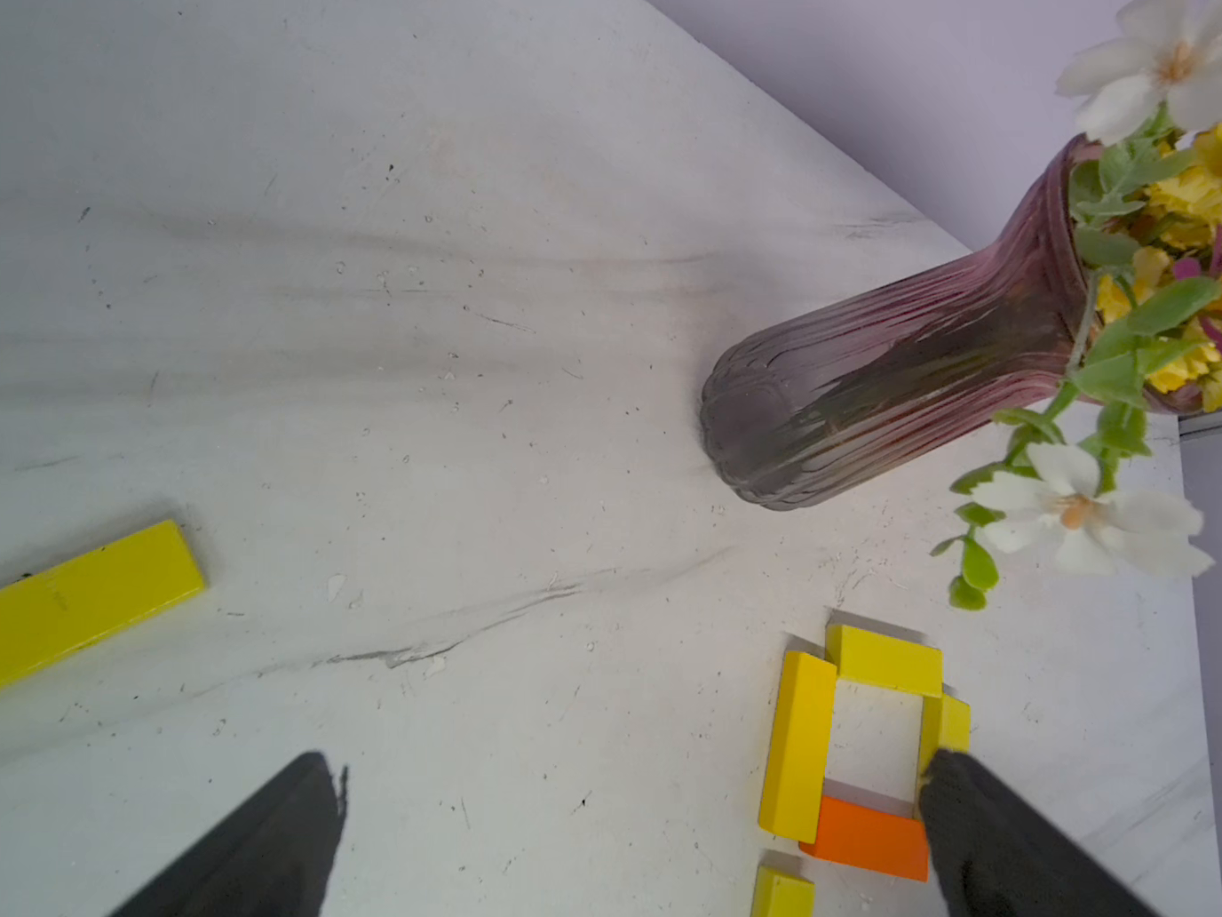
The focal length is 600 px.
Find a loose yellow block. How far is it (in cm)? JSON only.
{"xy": [22, 627], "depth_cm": 21.0}
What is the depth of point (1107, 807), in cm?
48.5
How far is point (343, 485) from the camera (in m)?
0.278
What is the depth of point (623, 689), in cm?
31.6
